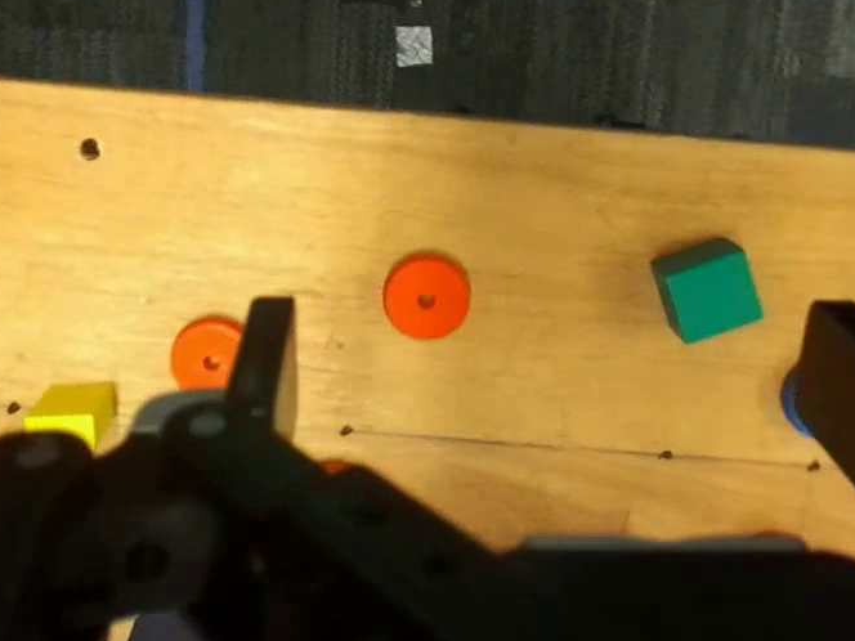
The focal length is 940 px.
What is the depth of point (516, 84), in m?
1.31
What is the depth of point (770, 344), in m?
0.42
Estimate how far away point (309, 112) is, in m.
0.39
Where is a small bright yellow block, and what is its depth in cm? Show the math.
Pixel: (71, 409)
Opposite edges: (40, 398), (113, 419)
Size in the image = sqrt((113 - 40)**2 + (419 - 398)**2) = 76 px
Actual size ~ 3.2 cm
Depth = focal length * actual size / size in the image = 940 * 3.2 / 76 = 39.6 cm
